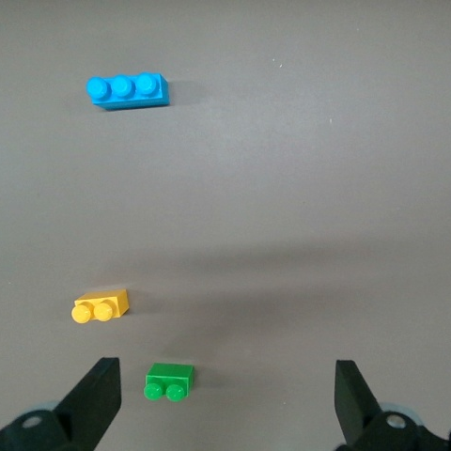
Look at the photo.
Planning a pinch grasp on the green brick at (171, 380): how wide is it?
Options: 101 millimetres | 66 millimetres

66 millimetres

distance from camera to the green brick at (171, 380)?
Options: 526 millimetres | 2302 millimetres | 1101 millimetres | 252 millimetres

526 millimetres

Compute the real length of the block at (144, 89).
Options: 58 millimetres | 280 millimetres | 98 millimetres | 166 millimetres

98 millimetres

